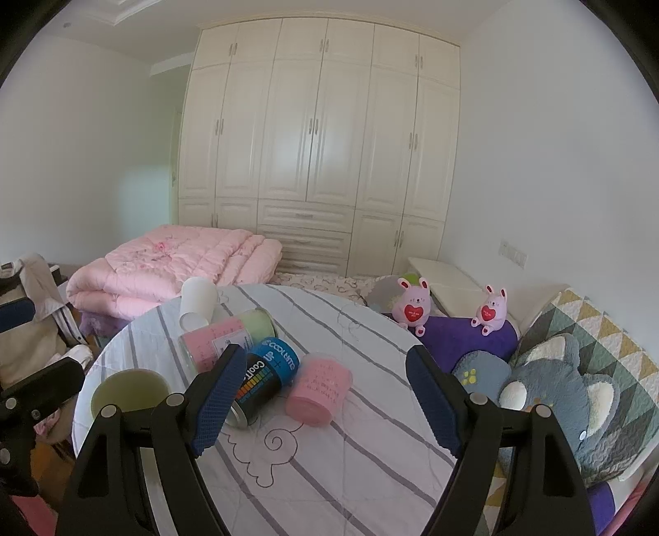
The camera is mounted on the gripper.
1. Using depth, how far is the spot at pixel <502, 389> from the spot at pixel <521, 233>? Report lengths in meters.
I'd say 0.876 m.
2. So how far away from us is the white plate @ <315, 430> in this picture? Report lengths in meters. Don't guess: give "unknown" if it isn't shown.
unknown
